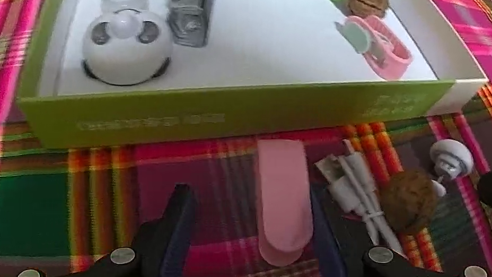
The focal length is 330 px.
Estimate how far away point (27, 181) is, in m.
0.115
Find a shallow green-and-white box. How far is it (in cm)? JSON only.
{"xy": [275, 66], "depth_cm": 17.8}
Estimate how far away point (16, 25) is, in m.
0.163
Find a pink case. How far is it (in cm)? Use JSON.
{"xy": [283, 211], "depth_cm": 11.2}
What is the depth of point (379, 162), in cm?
15.6
